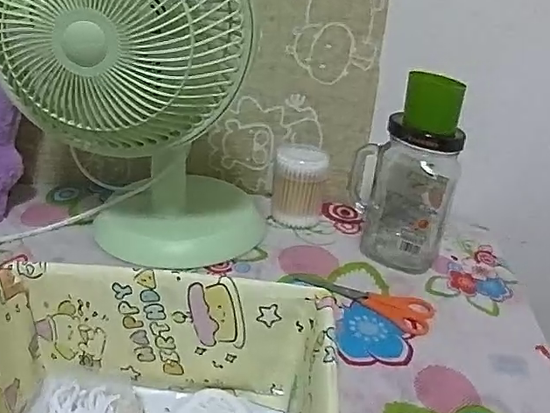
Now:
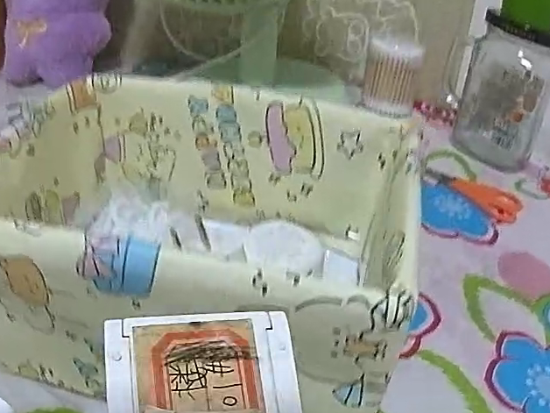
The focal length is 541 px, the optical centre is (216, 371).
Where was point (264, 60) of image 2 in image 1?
[174, 189]
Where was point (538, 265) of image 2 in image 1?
[452, 376]
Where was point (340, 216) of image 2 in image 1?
[263, 374]
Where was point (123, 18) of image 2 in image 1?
[32, 142]
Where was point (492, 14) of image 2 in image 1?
[394, 121]
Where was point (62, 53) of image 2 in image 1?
out of view
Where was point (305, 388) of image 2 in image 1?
out of view
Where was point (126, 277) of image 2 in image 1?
out of view
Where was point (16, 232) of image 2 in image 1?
out of view
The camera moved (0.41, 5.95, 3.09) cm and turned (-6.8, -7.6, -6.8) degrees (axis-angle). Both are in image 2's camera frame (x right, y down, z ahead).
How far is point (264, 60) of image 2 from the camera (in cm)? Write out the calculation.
Match in image 1: (174, 189)
Lens distortion: too large to triangulate
Estimated depth: about 44.4 cm
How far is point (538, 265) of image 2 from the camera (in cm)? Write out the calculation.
Match in image 1: (452, 376)
Lens distortion: too large to triangulate
Estimated depth: about 33.1 cm
